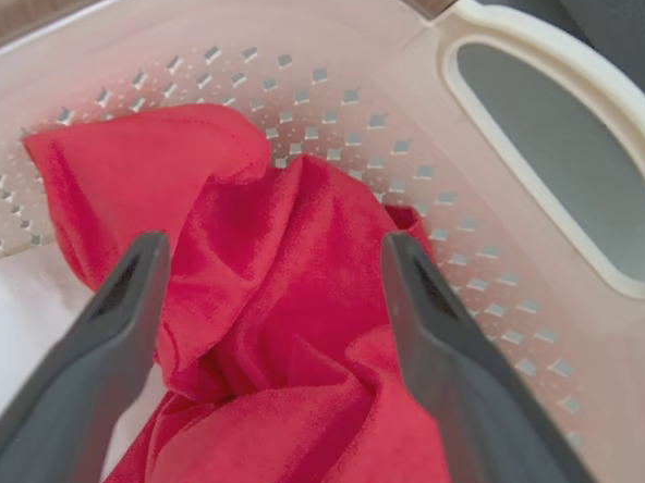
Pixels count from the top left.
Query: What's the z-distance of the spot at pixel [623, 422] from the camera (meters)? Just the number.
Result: 0.170
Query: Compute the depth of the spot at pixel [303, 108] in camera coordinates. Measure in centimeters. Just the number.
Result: 17.1
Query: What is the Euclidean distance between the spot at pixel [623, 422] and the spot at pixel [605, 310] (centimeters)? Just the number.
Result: 3.4
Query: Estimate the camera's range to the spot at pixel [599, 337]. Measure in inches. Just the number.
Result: 6.8
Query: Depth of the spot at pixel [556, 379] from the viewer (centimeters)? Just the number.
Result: 18.7
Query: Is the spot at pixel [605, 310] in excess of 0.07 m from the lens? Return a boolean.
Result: True
